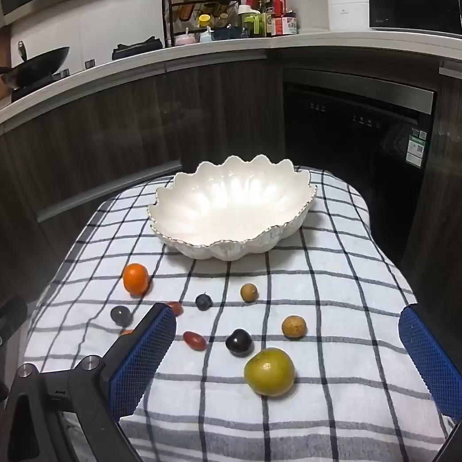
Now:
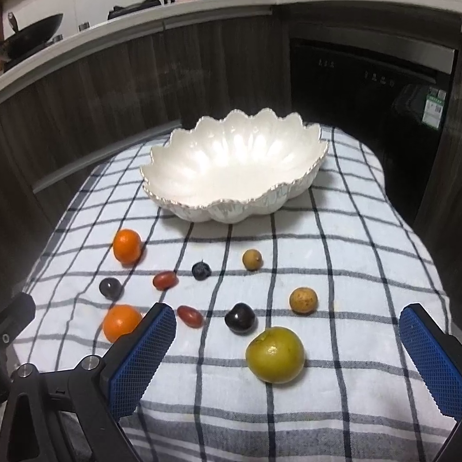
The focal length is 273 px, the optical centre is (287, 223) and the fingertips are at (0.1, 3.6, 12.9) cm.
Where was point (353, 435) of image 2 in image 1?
[339, 440]
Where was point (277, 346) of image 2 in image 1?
[271, 363]
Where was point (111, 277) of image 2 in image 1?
[121, 306]
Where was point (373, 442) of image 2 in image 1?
[358, 445]
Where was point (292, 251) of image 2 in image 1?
[285, 285]
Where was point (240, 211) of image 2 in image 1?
[238, 250]
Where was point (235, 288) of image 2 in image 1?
[234, 317]
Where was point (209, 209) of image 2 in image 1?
[211, 248]
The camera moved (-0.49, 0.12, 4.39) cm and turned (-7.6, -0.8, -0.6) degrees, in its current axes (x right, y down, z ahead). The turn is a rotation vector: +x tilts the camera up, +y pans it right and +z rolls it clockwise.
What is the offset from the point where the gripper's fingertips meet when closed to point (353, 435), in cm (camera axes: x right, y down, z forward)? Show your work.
Match in image 1: (339, 440)
Lens distortion: too large to triangulate
Depth by eye ≈ 16.2 cm
Right of the camera ≈ 5.2 cm
Down from the camera ≈ 16.6 cm
Offset = (right, down, depth) - fingertips = (5.2, 16.6, 16.2) - (0.1, 3.6, 12.9) = (5.1, 13.0, 3.3) cm
Between the fingers? no
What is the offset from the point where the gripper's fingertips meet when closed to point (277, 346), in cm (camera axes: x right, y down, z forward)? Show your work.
Match in image 1: (271, 363)
Lens distortion: too large to triangulate
Depth by eye ≈ 19.4 cm
Right of the camera ≈ -0.8 cm
Down from the camera ≈ 9.4 cm
Offset = (right, down, depth) - fingertips = (-0.8, 9.4, 19.4) - (0.1, 3.6, 12.9) = (-0.9, 5.8, 6.5) cm
Between the fingers? no
